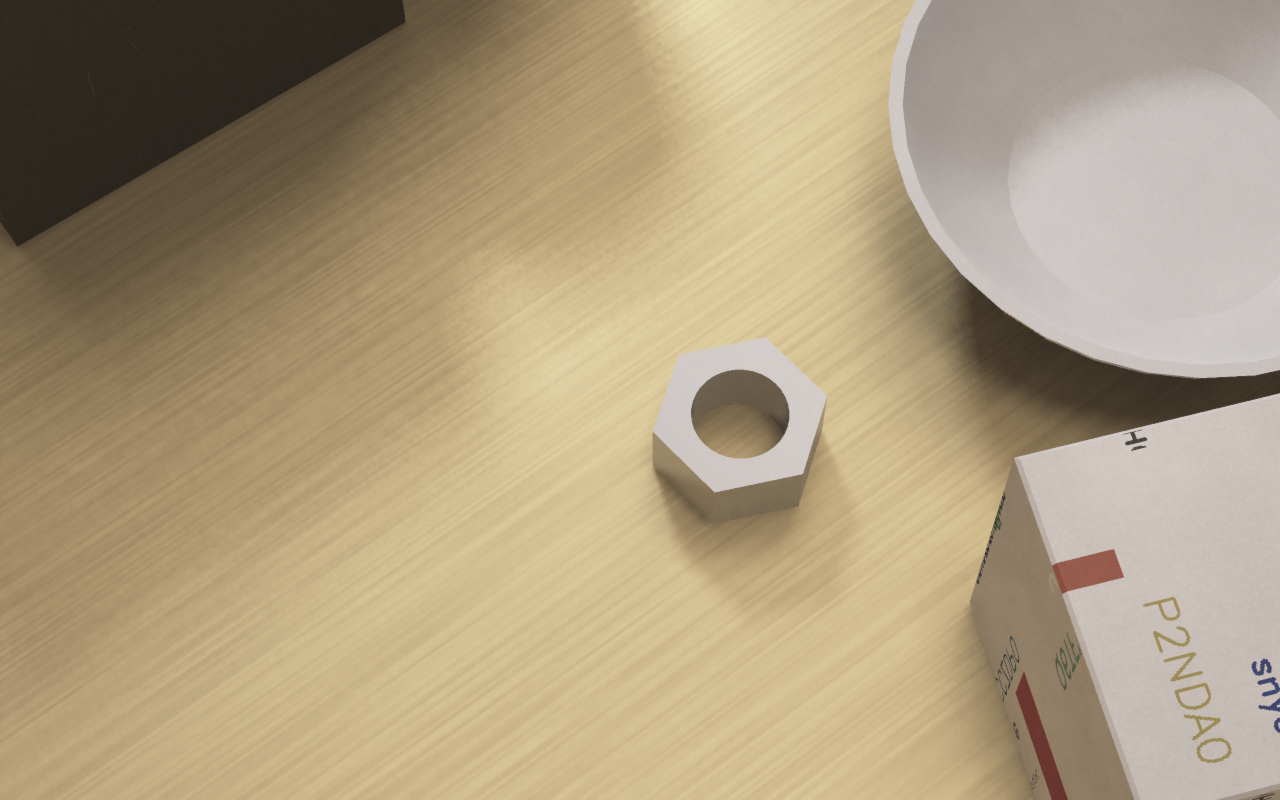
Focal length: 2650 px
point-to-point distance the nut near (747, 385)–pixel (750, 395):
0.2 inches.
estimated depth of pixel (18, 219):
22.6 inches.
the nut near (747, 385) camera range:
21.9 inches.
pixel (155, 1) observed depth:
21.3 inches.
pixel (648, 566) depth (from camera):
21.6 inches.
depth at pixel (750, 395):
22.1 inches.
